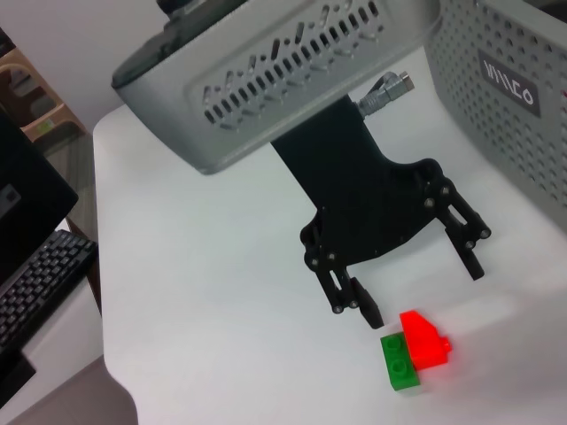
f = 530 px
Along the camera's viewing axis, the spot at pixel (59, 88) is 70 centimetres out.
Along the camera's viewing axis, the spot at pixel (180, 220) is 50 centimetres out.
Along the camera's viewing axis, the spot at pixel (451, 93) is 39 centimetres out.
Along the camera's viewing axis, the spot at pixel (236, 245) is 45 centimetres out.
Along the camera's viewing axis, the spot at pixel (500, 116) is 33 centimetres out.
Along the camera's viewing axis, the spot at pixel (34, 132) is 226 centimetres out.
